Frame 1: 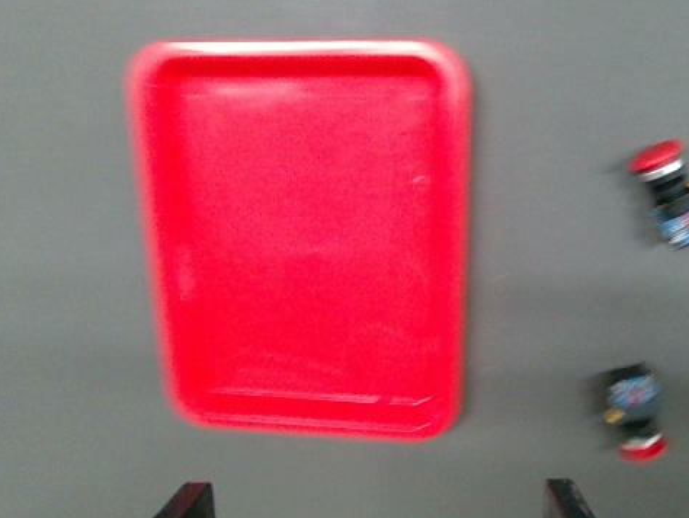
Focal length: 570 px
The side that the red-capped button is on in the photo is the right.
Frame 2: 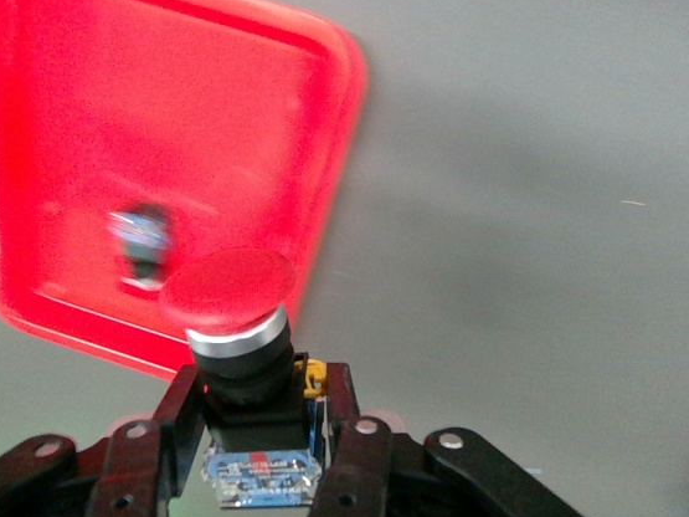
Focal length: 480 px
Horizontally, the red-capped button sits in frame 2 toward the left.
